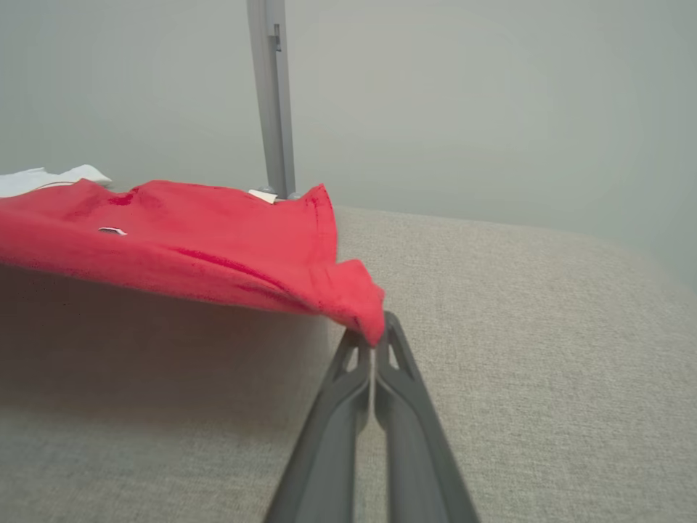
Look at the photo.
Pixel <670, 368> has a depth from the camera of 0.205 meters.
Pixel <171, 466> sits 0.143 meters from the camera.
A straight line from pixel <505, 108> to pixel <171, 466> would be 0.595 meters long.
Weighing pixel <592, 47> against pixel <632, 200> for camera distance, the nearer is pixel <592, 47>.
